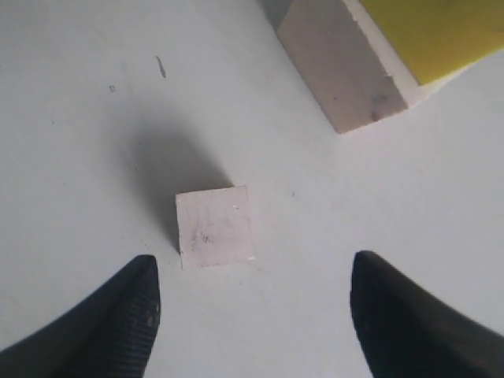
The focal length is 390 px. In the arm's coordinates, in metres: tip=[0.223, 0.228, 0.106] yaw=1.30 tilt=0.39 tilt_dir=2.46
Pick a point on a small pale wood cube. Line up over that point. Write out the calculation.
Small pale wood cube: at (213, 216)
Going straight down, the gripper lands at: (224, 236)
Offset right in the picture: about -0.006 m
Offset up in the picture: about 0.010 m
Picture right, in the arm's axes = (cos(yaw), sin(yaw)) = (cos(1.30), sin(1.30)) = (0.267, 0.964)
Picture up, in the arm's axes = (-sin(yaw), cos(yaw)) = (-0.964, 0.267)
Move = offset right * picture right + offset up * picture up = -0.006 * (0.267, 0.964) + 0.010 * (-0.964, 0.267) = (-0.011, -0.003) m
New position = tip + move = (0.223, 0.228) + (-0.011, -0.003) = (0.212, 0.225) m
Distance to move = sqrt((-0.011)^2 + (-0.003)^2) = 0.011 m
Lined up already (within 0.02 m)? 0.011 < 0.02, so yes
